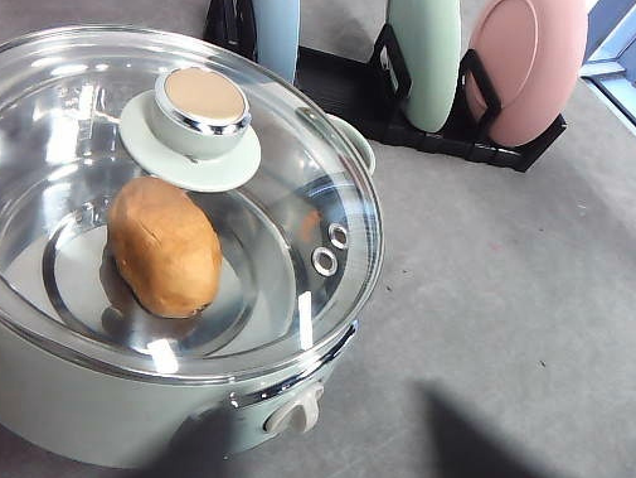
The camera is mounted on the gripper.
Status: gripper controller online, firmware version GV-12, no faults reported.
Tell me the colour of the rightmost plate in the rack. Pink
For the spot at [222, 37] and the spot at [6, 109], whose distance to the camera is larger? the spot at [222, 37]
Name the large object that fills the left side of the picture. A pot with a glass lid
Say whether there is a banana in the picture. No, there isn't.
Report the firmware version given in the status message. GV-12
